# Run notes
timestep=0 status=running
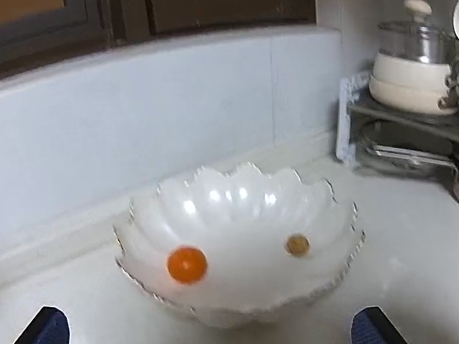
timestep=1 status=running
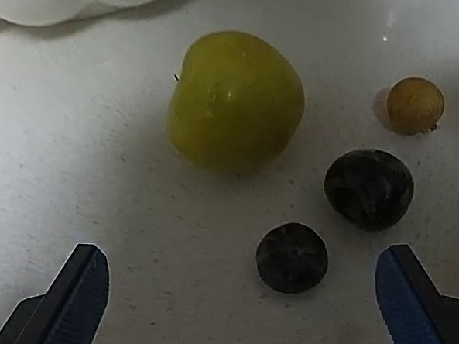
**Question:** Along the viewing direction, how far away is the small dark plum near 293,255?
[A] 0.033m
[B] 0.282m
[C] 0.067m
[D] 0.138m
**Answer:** D

